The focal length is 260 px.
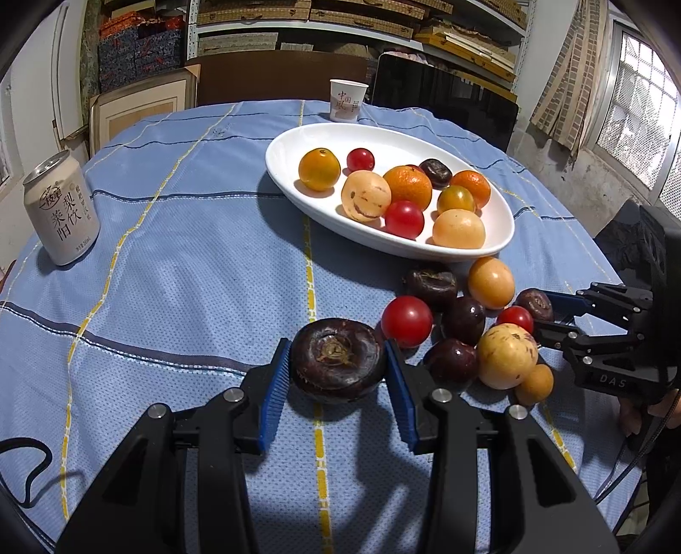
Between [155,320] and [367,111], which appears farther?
[367,111]

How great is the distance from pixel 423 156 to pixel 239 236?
0.872 feet

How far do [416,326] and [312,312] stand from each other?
60 mm

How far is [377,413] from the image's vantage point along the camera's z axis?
11.9 centimetres

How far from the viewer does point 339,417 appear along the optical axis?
11.5 centimetres

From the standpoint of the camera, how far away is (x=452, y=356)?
0.121m

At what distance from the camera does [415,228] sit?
18.3 centimetres

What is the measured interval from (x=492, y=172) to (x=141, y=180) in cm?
54.2

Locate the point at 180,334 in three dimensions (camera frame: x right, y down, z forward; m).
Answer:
(-0.091, 0.032, 0.127)

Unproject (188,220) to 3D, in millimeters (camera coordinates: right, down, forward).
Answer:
(-128, -49, 192)

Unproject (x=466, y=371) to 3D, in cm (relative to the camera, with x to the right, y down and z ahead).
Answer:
(6.5, 4.9, 11.9)

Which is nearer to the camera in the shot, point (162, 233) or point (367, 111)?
point (162, 233)

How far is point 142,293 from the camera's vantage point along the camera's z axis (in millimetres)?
137

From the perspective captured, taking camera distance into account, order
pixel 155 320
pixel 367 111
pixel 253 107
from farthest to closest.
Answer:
1. pixel 367 111
2. pixel 253 107
3. pixel 155 320

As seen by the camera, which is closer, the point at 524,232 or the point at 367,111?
the point at 524,232

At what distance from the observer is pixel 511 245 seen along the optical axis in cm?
24.9

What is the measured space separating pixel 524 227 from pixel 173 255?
37.5 centimetres

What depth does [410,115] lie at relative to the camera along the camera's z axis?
22.12 inches

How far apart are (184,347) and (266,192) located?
0.529 ft

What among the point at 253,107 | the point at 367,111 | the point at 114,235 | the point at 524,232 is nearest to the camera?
the point at 114,235

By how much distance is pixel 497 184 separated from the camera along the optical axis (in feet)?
1.189

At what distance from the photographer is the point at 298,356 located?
107mm

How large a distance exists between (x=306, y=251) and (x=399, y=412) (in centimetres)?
13.0
